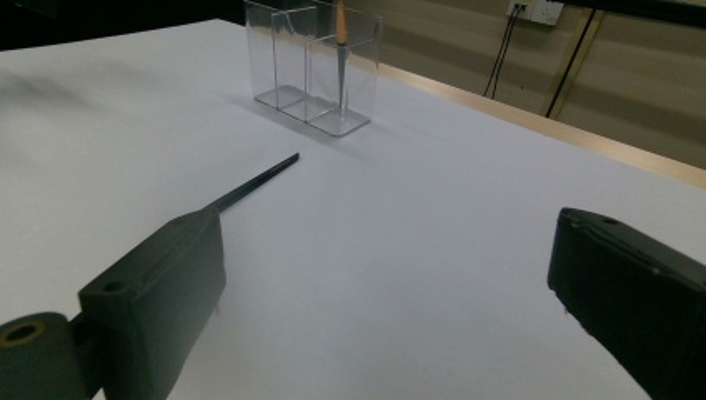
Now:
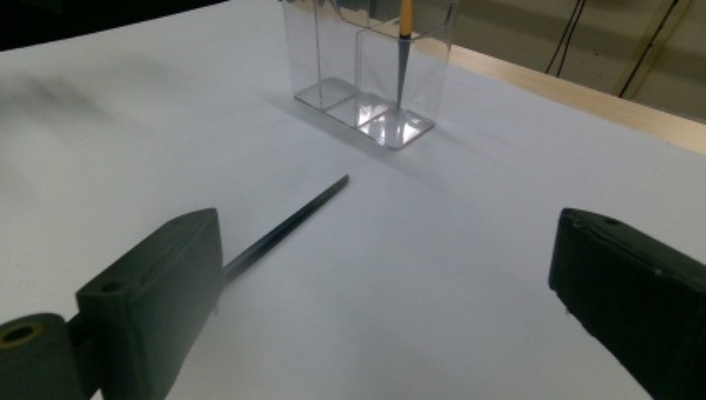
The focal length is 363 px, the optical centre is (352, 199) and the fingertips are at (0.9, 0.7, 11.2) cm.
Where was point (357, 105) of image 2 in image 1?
[307, 105]
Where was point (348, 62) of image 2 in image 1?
[299, 74]
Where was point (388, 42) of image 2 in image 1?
[331, 58]
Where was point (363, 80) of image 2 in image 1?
[312, 87]
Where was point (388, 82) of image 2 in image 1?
[332, 88]
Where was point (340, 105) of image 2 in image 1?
[293, 105]
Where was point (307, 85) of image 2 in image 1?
[265, 90]
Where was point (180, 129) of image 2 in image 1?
[157, 120]
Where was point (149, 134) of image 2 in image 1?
[130, 123]
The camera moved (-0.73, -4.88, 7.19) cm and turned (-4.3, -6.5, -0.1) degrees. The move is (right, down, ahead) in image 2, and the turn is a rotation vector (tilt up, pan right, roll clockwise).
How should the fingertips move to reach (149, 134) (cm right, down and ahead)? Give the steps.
In image 1: (130, 123)
Lens distortion: small
Corrected for the turn = (130, 123) rotated by (4.3, 6.5, 0.1) degrees = (180, 99)
Shift in y = 99 - 134 = -35 px
Pixels from centre = 99 - 199 = -100 px
Depth = (focal length * move down - pixels from centre * move ahead) / shift = (363 * (-4.88) - (-100) * 7.19) / (-35) = (-1771.44 - (-719)) / (-35) = -1052.44 / (-35) = 30.1 cm
Right of the camera ~ -17.1 cm
Down from the camera ~ -5.4 cm
Offset = (right, down, depth) - fingertips = (-17.1, -5.4, 30.1) - (0.9, 0.7, 11.2) = (-18.0, -6.1, 18.9) cm
Between the fingers? no
